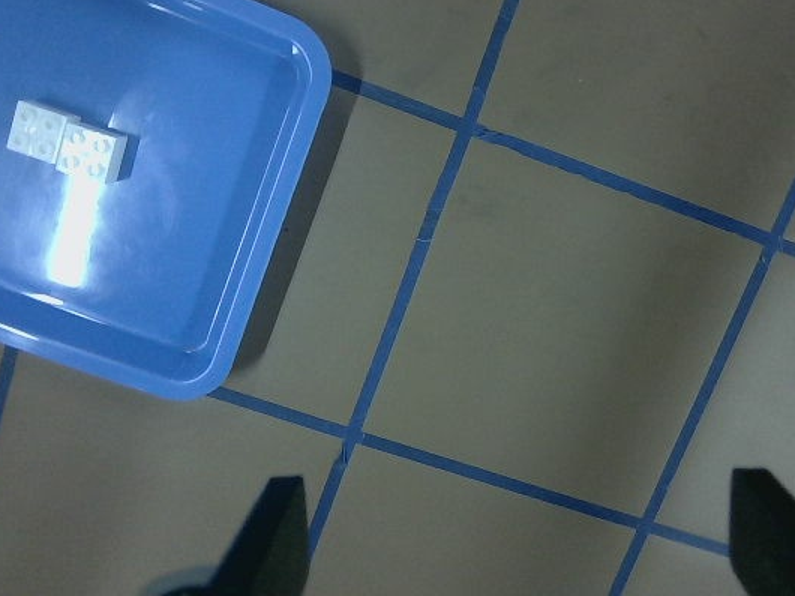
The gripper's remaining advance to be level with the blue tray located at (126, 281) is 32.2cm.
The lateral offset of the blue tray from the gripper fingertips is 24.5cm to the left.
